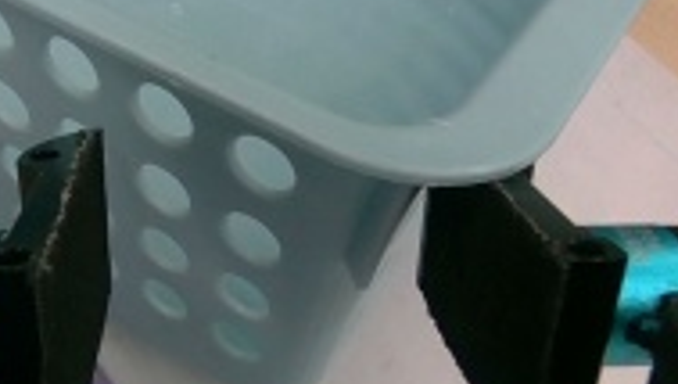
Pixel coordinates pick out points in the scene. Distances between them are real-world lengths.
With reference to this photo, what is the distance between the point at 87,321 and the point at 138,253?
0.148 feet

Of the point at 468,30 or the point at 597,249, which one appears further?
the point at 468,30

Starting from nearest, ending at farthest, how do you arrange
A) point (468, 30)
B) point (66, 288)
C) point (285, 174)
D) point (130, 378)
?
point (66, 288), point (285, 174), point (130, 378), point (468, 30)

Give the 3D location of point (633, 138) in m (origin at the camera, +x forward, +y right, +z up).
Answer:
(0.235, 0.080, 0.014)

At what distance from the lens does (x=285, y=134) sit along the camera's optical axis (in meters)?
0.091

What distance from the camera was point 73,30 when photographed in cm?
9.8

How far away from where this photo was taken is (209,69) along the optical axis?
0.095 m

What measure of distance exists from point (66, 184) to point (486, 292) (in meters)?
0.050

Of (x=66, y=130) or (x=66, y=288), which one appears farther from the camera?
(x=66, y=130)

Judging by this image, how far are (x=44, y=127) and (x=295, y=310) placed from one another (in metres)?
0.052

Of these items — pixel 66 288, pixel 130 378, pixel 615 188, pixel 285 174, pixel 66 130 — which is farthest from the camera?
pixel 615 188

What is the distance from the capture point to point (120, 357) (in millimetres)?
169

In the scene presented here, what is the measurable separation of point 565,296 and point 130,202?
70mm

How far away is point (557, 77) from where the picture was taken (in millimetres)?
106

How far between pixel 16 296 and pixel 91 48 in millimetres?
42

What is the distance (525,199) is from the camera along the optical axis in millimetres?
91

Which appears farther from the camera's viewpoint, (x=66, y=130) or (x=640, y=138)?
(x=640, y=138)

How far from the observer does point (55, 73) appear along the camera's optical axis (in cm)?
11.2

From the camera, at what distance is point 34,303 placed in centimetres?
7.1

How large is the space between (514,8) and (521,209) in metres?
0.182

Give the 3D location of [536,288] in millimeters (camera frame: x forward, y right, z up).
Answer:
(84, 20, -10)

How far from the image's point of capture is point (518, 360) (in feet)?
0.290

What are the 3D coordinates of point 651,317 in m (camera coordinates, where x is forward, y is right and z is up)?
(0.086, 0.032, -0.013)
